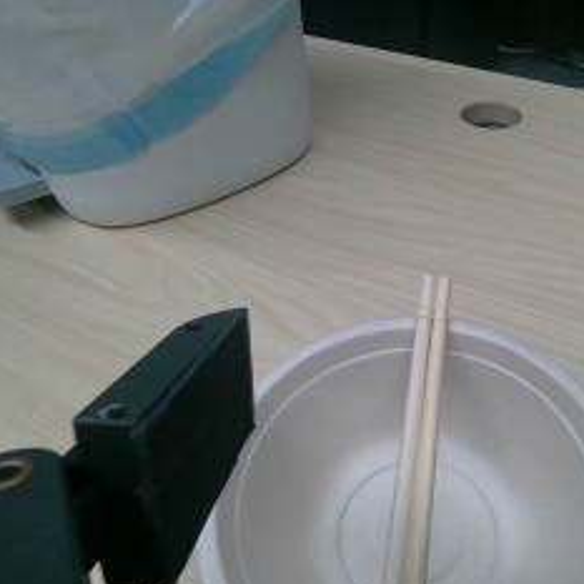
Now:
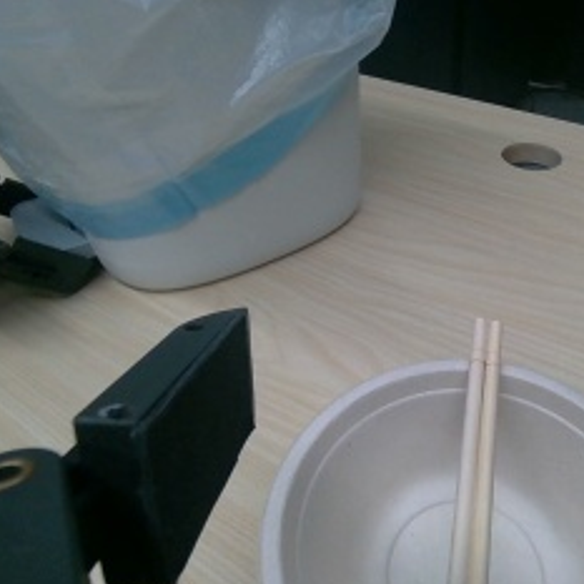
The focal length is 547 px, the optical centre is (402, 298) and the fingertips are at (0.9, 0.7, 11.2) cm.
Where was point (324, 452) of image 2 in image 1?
[267, 417]
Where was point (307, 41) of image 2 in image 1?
out of view
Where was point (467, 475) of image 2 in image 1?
[410, 438]
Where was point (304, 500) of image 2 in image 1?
[245, 466]
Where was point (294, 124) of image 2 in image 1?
[238, 54]
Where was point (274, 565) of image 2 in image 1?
[210, 533]
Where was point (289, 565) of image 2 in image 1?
[227, 532]
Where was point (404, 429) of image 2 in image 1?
[351, 391]
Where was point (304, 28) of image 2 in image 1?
out of view
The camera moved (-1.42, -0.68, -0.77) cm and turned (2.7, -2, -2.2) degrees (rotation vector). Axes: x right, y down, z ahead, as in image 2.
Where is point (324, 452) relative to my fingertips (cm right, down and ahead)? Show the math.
Match in image 1: (267, 417)
Lens distortion: small
Corrected for the turn = (267, 417) rotated by (-2.7, 2, 2.2) degrees = (281, 438)
Parallax in x = 281 - 324 = -43 px
Pixels from centre = 281 - 402 = -121 px
Depth = (focal length × move right - pixels from centre × move ahead) / parallax = (547 × (-1.42) - (-121) × (-0.77)) / (-43) = (-776.74 - 93.17) / (-43) = -869.91 / (-43) = 20.2 cm
Right of the camera = (x - centre x) × depth / focal length = (324 - 402) × 20.2 / 547 = -2.9 cm
Down from the camera = (y - centre y) × depth / focal length = (452 - 298) × 20.2 / 547 = 5.7 cm
From the fingertips = (right, down, depth) - fingertips = (-2.9, 5.7, 20.2) - (0.9, 0.7, 11.2) = (-3.8, 5.0, 9.0) cm
If I closed now, would that point be between the fingertips? no
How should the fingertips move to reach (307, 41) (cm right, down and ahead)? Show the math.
Match in image 1: out of view, so can't triangulate
Depth by eye ≈ 24.1 cm
Right of the camera = (x - centre x) × depth / focal length = (307 - 402) × 24.1 / 547 = -4.2 cm
Down from the camera = (y - centre y) × depth / focal length = (41 - 298) × 24.1 / 547 = -11.3 cm
From the fingertips = (right, down, depth) - fingertips = (-4.2, -11.3, 24.1) - (0.9, 0.7, 11.2) = (-5.1, -12.0, 12.9) cm
If I closed now, would that point be between the fingertips? no
